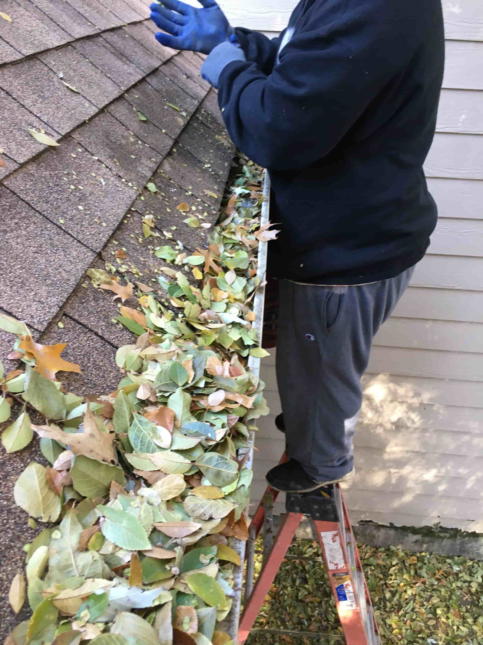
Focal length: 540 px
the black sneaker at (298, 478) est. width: 9 centimeters.
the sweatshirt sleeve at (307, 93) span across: 21 centimeters.
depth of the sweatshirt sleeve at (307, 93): 102 centimeters.
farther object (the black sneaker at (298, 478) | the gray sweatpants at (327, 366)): The black sneaker.
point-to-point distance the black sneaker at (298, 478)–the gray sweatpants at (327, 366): 43 centimeters.
